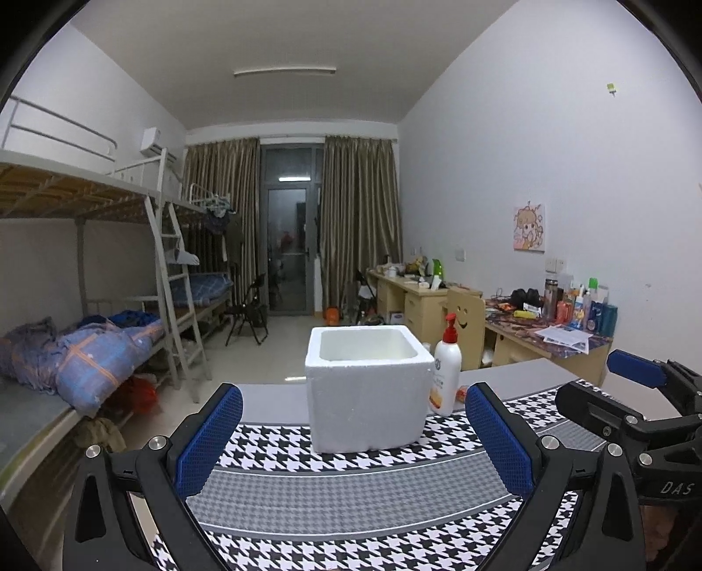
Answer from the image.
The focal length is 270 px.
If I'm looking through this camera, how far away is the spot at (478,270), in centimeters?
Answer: 206.9 cm
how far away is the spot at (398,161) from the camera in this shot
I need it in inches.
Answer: 147.9 in
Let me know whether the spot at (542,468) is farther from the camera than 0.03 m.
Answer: Yep
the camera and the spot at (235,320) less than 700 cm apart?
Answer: Yep
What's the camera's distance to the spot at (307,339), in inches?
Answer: 121.5 in
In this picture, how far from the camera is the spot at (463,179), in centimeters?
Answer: 213.3 cm
